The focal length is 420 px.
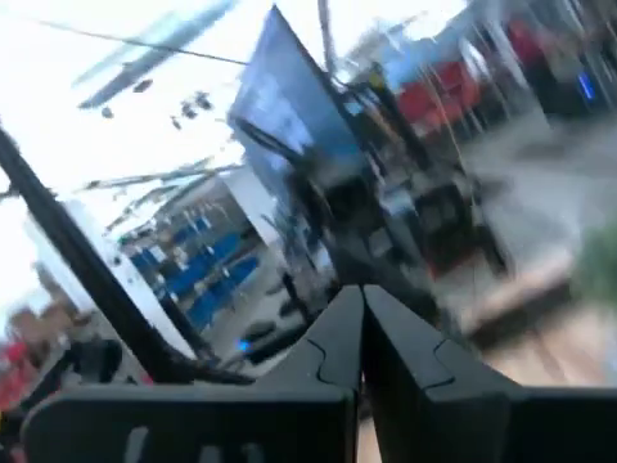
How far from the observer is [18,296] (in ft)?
11.458

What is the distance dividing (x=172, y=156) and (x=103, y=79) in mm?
888

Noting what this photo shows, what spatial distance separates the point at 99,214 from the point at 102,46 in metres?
1.494

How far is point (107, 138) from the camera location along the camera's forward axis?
390.1 cm

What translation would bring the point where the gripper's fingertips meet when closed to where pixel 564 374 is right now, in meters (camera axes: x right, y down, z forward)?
(0.278, 0.144, 0.351)

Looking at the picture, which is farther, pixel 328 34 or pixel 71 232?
pixel 328 34

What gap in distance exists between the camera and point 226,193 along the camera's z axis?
4.254 metres

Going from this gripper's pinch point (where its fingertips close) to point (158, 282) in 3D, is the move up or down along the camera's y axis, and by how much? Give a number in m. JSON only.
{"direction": "down", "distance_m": 0.457}

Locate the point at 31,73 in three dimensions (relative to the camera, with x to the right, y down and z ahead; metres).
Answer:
(-2.367, -1.346, 3.613)

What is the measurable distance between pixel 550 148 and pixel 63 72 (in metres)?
4.417

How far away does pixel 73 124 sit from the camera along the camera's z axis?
3797mm

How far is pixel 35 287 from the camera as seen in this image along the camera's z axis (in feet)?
11.640

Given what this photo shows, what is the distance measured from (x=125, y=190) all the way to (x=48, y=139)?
30.14 inches

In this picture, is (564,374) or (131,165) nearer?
(564,374)

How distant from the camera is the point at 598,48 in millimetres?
3553

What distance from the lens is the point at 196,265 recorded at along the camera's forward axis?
407.4 cm

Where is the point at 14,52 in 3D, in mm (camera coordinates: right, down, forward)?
(-2462, -1504, 3548)

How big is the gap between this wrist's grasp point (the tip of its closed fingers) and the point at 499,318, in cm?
58.9

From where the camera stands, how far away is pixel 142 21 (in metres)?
3.778

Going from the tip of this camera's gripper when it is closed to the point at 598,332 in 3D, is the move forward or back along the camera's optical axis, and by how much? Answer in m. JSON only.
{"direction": "forward", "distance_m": 0.376}

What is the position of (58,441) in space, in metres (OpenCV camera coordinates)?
(-0.021, 0.018, 0.035)

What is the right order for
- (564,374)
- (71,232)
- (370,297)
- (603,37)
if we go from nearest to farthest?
(370,297) < (564,374) < (71,232) < (603,37)

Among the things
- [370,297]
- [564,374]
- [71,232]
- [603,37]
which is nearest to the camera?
[370,297]

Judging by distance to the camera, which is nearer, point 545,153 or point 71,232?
point 71,232

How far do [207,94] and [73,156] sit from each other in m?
1.347

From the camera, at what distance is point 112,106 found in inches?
153.37

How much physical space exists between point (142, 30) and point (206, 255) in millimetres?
2139
